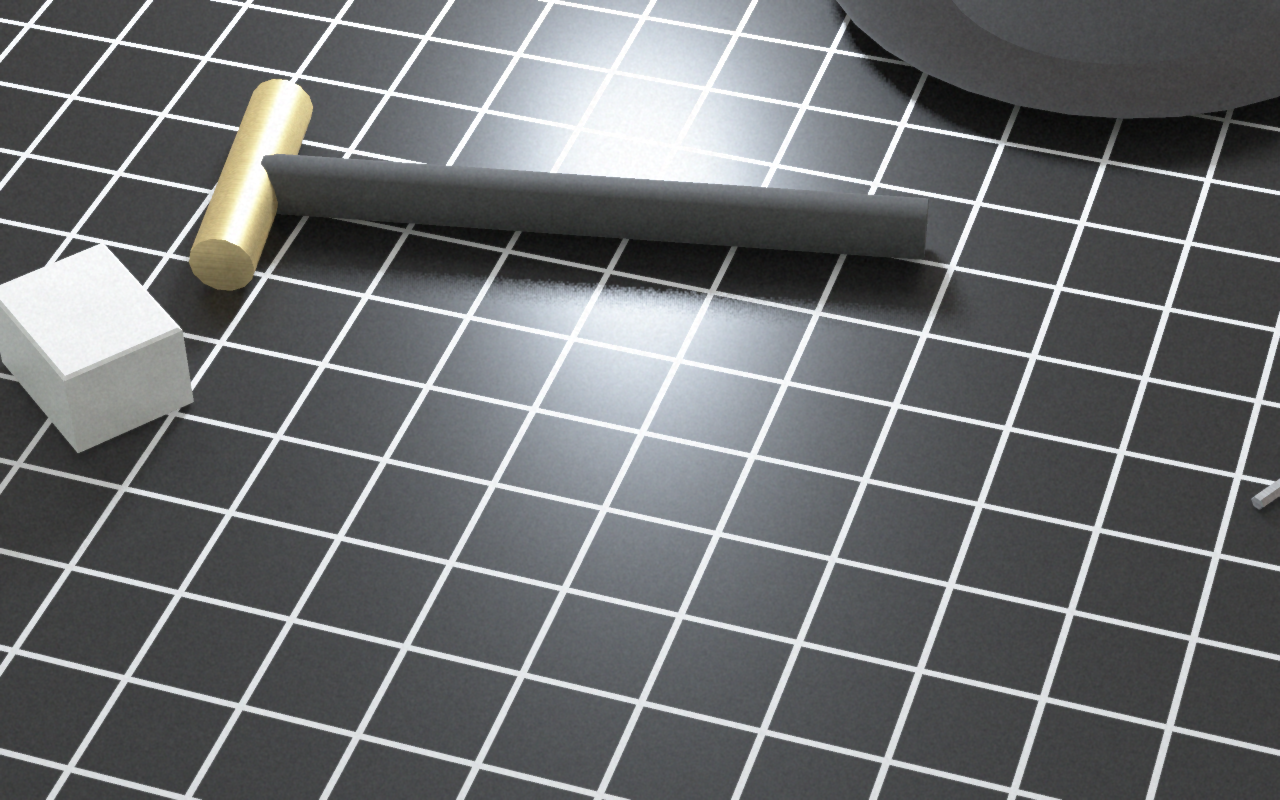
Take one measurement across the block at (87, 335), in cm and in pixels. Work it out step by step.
True size ≈ 7.5 cm
Edge pixels: (55, 262), (129, 430)
Apparent size = sqrt((129 - 55)^2 + (430 - 262)^2) = 184 px
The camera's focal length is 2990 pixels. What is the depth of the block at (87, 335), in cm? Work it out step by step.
Depth = focal length * true size / apparent size = 2990 * 7.5 / 184 = 121.9 cm
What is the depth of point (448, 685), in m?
1.048
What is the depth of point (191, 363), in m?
1.180
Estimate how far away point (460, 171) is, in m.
1.228
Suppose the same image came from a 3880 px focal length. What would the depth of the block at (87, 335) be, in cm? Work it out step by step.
Depth = focal length * true size / apparent size = 3880 * 7.5 / 184 = 158.2 cm
